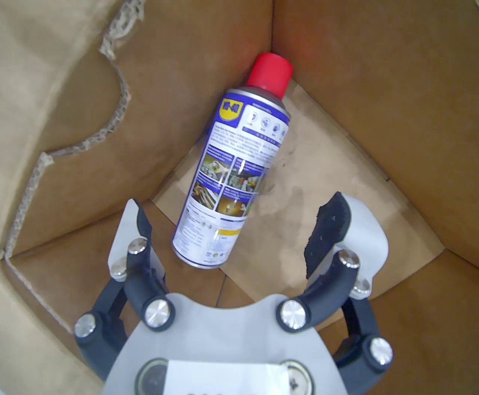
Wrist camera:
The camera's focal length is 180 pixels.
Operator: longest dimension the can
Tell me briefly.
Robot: My estimate is 19.8 centimeters.
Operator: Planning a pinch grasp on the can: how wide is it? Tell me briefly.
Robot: Roughly 5.8 centimeters.
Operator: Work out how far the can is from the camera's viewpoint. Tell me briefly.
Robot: Approximately 14.5 centimeters.
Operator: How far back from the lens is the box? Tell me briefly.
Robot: The box sits about 10.0 centimeters away.
